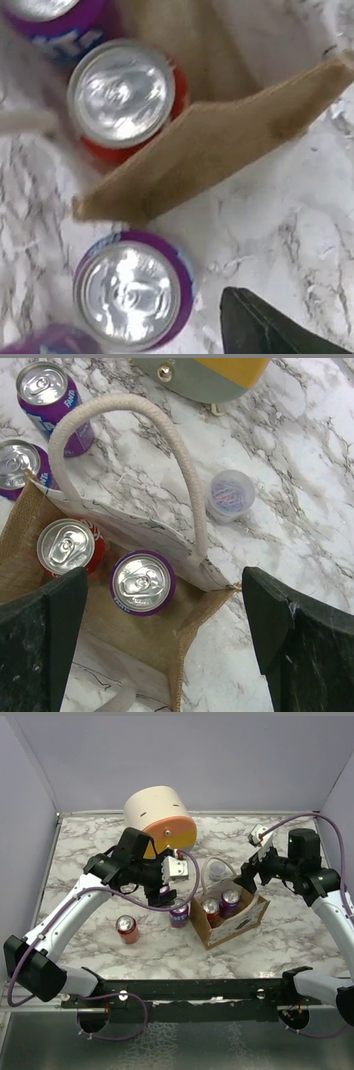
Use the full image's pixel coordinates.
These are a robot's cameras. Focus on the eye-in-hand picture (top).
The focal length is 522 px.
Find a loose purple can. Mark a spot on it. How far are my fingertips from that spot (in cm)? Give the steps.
Where the fingertips would meet: pixel (101, 299), depth ≈ 14.9 cm
Loose purple can: pixel (134, 292), depth ≈ 26.2 cm
Forward = object depth - fingertip depth = 26.2 - 14.9 = 11.3 cm
Right of the fingertips ≈ 1.1 cm
Down from the fingertips ≈ 1.0 cm
Distance = √(forward² + right² + down²) = √(11.3² + 1.1² + 1.0²) = 11.4 cm
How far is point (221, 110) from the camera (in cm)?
21.7
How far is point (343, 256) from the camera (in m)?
0.35
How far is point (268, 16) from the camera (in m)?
0.27
